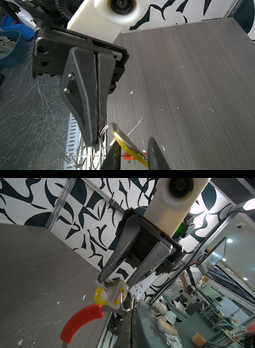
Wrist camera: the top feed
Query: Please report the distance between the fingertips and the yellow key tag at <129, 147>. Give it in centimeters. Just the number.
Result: 0.6
